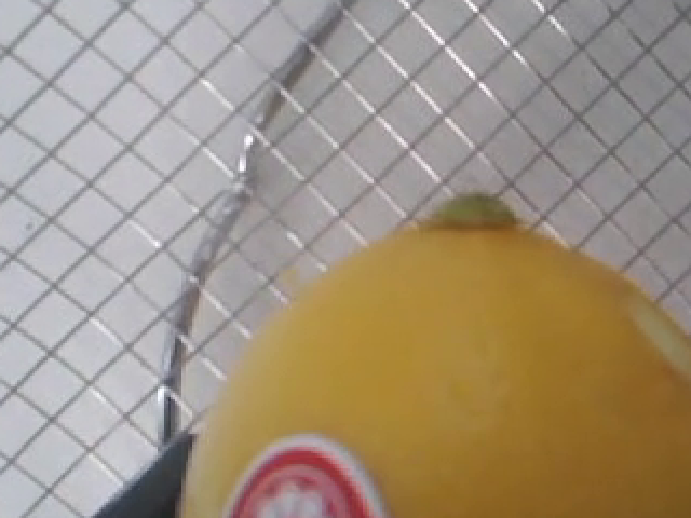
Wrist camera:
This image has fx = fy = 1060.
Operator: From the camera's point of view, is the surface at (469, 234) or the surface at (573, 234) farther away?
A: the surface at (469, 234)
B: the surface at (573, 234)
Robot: B
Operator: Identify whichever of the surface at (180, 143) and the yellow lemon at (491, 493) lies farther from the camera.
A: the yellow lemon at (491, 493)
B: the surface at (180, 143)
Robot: B
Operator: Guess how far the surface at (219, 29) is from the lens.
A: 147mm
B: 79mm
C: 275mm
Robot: A
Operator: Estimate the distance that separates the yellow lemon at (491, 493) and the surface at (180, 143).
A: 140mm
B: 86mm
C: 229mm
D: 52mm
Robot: B
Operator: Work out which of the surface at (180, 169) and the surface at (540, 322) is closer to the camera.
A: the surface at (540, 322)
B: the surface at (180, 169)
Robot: A
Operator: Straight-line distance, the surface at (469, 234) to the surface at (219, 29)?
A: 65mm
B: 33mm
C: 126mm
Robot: A
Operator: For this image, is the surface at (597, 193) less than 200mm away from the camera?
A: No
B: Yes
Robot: B
